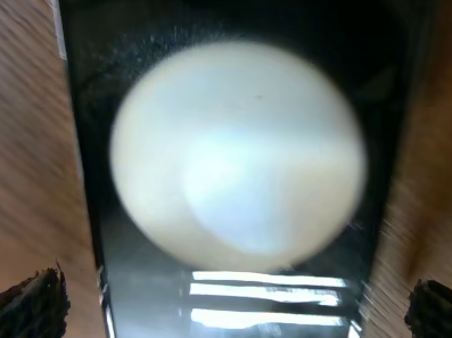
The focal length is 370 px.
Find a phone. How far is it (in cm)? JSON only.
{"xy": [344, 11], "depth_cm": 7.3}
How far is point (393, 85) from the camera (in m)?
0.079
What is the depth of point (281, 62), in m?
0.077
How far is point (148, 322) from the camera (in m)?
0.106
